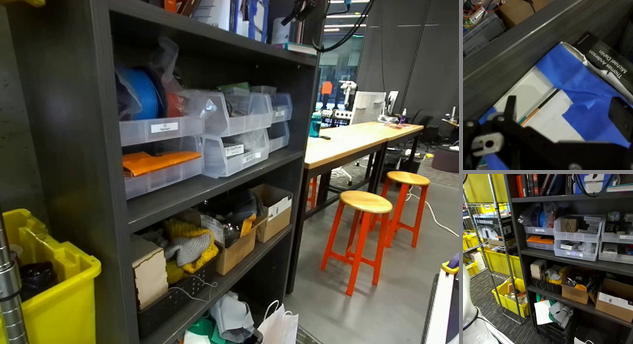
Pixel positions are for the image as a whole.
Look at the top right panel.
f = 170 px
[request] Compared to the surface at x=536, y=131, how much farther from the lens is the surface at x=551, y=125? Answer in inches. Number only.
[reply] 5.0
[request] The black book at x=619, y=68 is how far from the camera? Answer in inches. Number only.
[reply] 9.6
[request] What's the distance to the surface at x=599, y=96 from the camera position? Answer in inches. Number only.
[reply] 8.4
